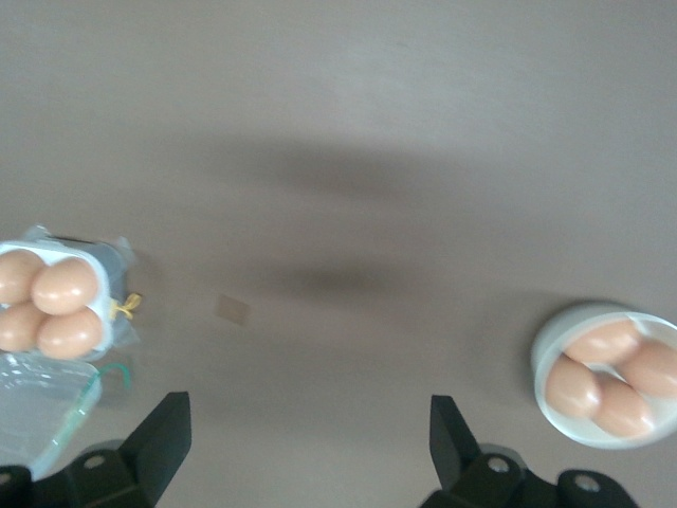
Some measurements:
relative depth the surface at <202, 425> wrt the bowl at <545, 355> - 10 cm
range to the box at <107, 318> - 35 cm
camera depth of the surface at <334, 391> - 39 cm
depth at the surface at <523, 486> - 10 cm
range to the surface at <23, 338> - 34 cm
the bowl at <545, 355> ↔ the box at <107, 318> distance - 37 cm
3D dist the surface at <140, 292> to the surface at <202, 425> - 15 cm
